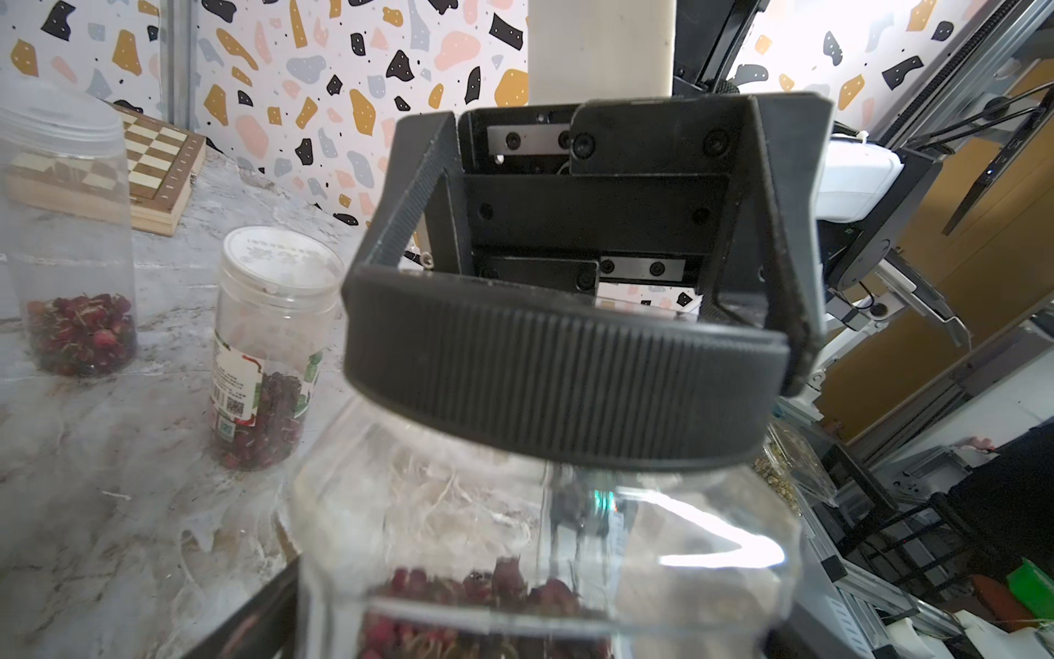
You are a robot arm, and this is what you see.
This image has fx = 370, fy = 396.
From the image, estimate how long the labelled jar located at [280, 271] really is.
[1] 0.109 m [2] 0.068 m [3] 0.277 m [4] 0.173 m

[4]

